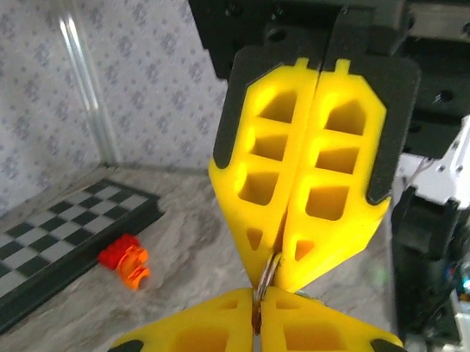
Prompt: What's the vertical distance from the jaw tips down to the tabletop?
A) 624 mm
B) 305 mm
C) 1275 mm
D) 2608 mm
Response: B

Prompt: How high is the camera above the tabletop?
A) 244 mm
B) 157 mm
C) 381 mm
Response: C

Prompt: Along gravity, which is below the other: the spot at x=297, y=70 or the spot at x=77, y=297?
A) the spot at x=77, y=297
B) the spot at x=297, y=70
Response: A

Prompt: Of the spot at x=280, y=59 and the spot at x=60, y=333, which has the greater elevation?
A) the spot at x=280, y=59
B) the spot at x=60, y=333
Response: A

